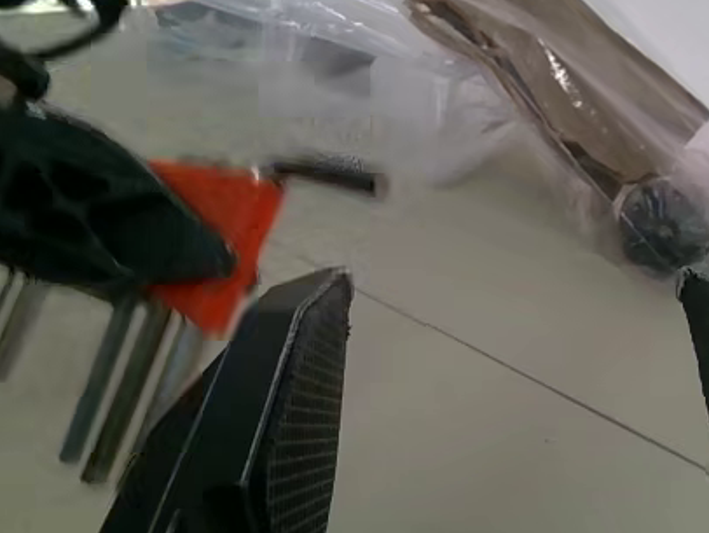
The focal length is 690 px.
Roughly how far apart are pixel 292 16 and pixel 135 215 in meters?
0.431

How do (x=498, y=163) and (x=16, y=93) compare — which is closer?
(x=16, y=93)

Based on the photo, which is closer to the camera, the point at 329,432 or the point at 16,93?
the point at 329,432

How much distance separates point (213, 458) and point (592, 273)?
39.6 centimetres

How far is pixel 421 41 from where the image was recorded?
458 mm

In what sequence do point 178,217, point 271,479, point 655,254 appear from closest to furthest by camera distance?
1. point 271,479
2. point 178,217
3. point 655,254

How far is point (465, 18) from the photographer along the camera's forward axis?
1.589 ft

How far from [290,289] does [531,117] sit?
386mm

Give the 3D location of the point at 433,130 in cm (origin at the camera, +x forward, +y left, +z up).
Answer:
(47.6, -5.6, 9.5)

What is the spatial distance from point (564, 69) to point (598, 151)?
0.244 feet

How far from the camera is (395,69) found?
478 millimetres

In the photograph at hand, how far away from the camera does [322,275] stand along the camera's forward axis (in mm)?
105

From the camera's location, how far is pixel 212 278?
12.7cm

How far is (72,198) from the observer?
122 mm

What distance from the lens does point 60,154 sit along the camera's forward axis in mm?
122

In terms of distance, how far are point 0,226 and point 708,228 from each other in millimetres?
443

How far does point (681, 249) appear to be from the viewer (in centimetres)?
43.6

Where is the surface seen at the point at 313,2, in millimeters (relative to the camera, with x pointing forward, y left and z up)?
(491, 29, 188)

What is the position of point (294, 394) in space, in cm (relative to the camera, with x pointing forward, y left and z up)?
(7.1, 0.6, -1.3)

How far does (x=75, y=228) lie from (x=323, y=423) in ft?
0.211

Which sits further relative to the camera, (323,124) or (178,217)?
(323,124)

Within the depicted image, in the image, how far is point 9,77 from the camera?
5.90 inches

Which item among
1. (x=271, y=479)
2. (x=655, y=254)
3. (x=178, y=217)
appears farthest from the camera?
(x=655, y=254)
